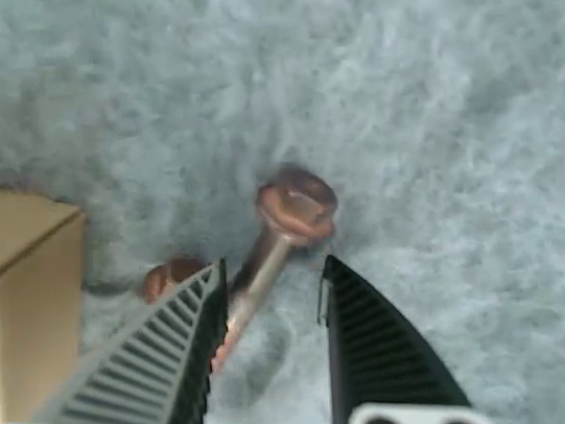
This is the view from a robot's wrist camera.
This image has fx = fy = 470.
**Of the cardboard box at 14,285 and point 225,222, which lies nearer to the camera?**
the cardboard box at 14,285

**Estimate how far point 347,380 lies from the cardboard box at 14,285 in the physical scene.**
7.4 centimetres

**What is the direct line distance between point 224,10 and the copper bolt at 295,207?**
4.9 centimetres

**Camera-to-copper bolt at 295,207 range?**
11.3 centimetres

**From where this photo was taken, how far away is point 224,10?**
11.1 centimetres

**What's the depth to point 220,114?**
11.9 centimetres

